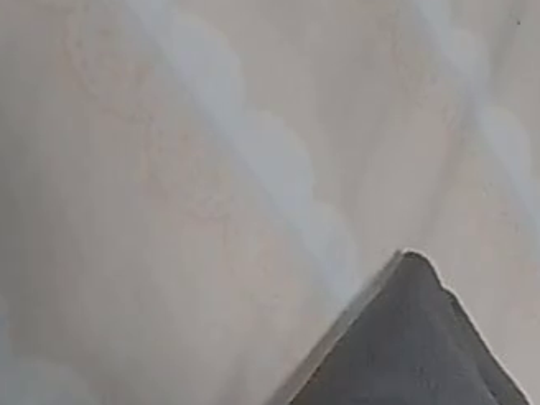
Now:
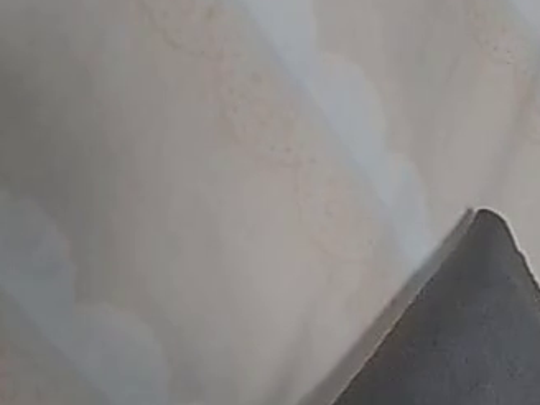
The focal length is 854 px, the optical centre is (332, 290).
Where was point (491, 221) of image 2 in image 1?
[416, 262]
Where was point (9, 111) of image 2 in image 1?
out of view
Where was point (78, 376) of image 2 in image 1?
out of view
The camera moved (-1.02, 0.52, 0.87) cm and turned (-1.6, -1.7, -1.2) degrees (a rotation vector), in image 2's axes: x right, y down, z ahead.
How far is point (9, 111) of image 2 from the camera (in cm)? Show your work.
Same point in image 1: out of view, so can't triangulate
Depth by eye ~ 14.3 cm
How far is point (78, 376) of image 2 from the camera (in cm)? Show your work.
Same point in image 1: out of view, so can't triangulate
Depth by eye ~ 15.6 cm
